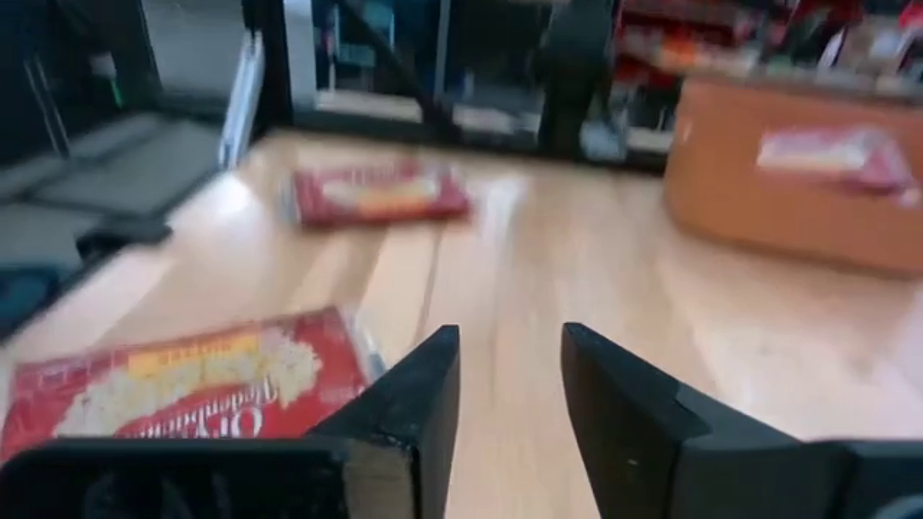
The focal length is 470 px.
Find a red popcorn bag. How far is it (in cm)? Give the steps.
Position in the image: (408, 189)
Edge pixels: (287, 199), (461, 187)
Size in pixels = √((461 − 287)² + (199 − 187)²) = 174 px
Real size ≈ 15.9 cm
Depth = focal length × real size / size in pixels = 470 × 15.9 / 174 = 42.9 cm
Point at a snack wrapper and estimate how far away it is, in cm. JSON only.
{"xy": [847, 157], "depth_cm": 41.8}
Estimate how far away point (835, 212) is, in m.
0.40
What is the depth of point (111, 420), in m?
0.21
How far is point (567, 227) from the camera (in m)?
0.44
